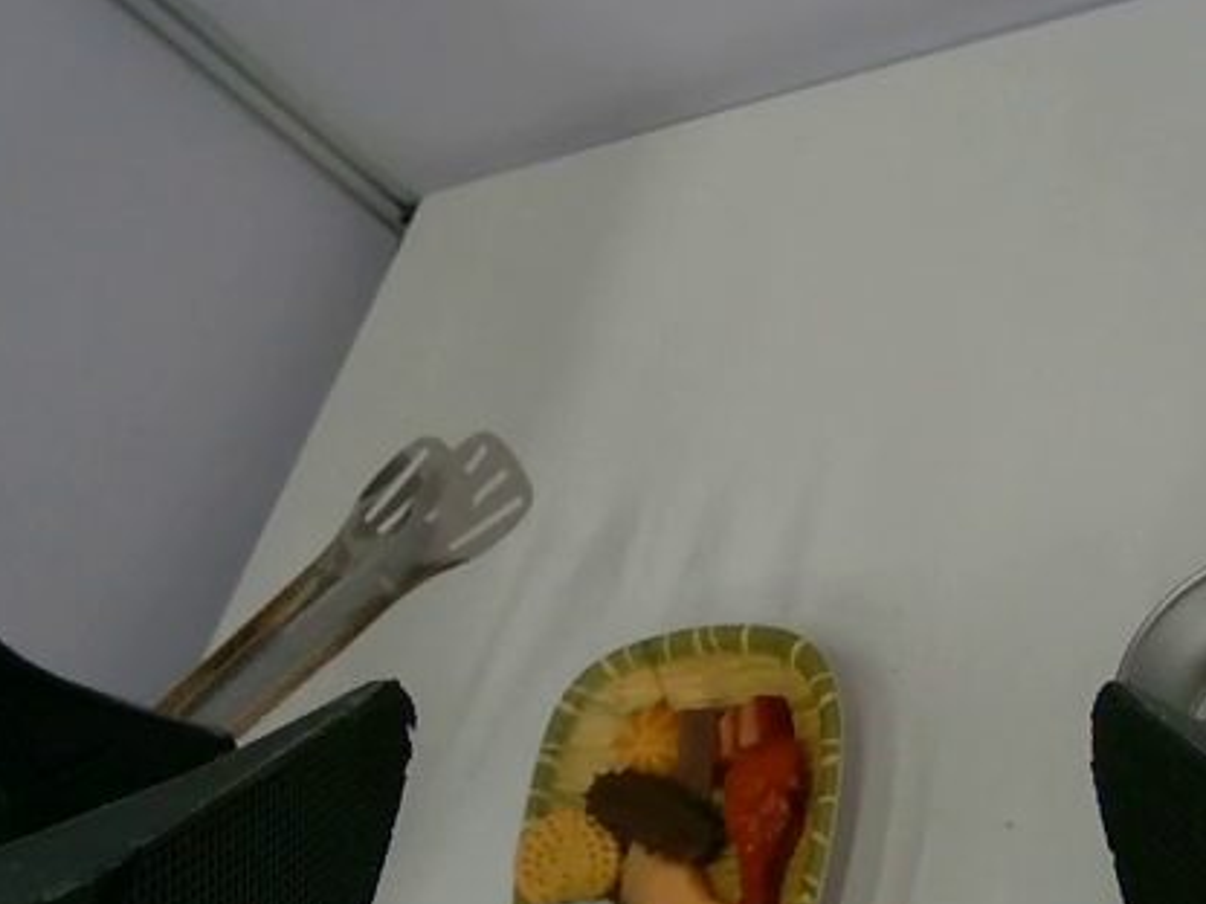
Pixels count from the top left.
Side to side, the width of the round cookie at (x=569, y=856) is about 4.6 centimetres.
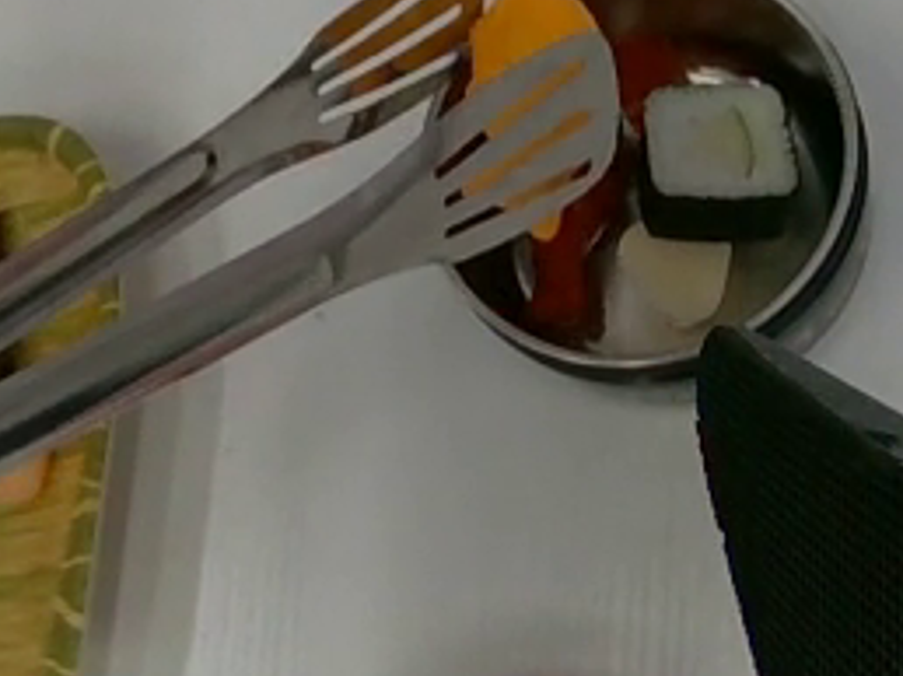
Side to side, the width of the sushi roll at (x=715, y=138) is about 4.1 centimetres.
